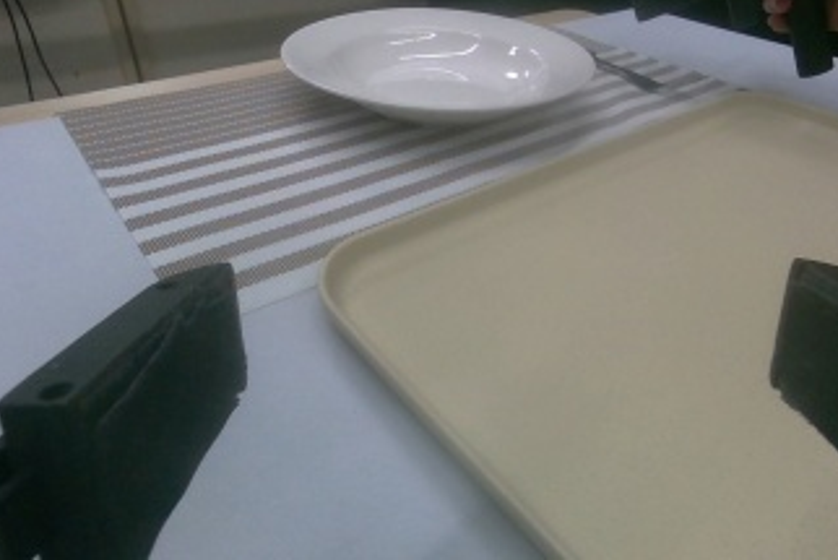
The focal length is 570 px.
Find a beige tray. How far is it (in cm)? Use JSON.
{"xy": [558, 306], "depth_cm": 23.0}
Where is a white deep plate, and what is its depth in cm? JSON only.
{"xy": [435, 66], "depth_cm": 44.2}
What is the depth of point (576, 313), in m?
0.227
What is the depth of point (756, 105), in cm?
41.5
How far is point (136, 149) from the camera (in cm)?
32.3
